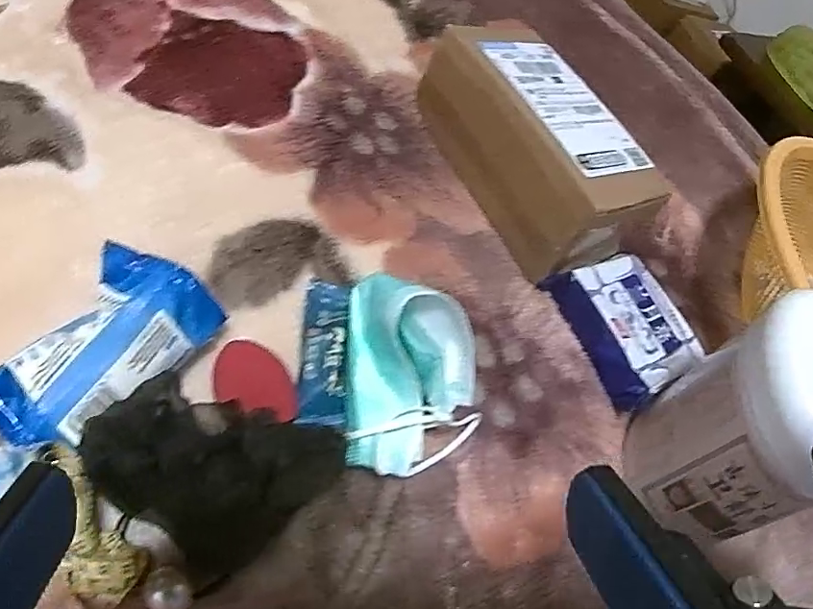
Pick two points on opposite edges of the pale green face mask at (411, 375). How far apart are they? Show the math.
Actual size ≈ 6.1 cm
Endpoints: (345, 375), (475, 375)
Apparent size = 475 - 345 = 130 px
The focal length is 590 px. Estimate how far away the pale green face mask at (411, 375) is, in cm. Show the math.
Distance from the camera = focal length · actual size / apparent size = 590 · 6.1 / 130 = 27.7 cm
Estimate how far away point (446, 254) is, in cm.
35.2
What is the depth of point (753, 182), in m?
0.438
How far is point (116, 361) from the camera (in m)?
0.253
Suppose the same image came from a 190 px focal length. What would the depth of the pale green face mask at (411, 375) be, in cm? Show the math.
Distance from the camera = focal length · actual size / apparent size = 190 · 6.1 / 130 = 8.9 cm
